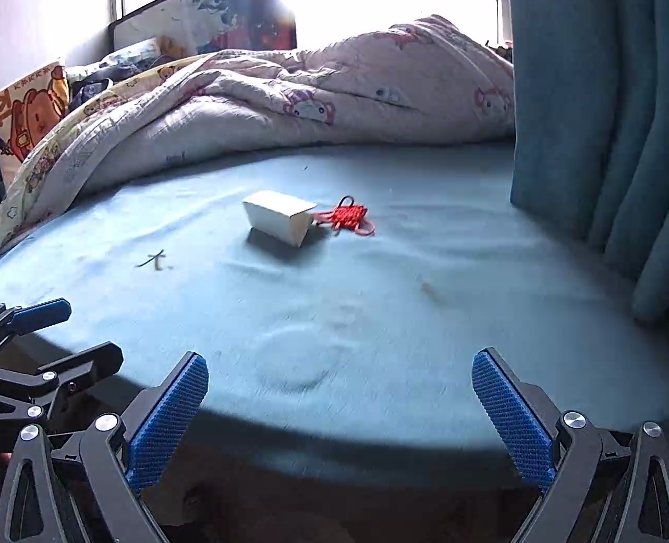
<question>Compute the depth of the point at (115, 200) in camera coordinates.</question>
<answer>49.2 cm.</answer>
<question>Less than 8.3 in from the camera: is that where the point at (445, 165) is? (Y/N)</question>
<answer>N.</answer>
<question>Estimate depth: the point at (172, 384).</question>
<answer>I'd say 8.9 cm.</answer>
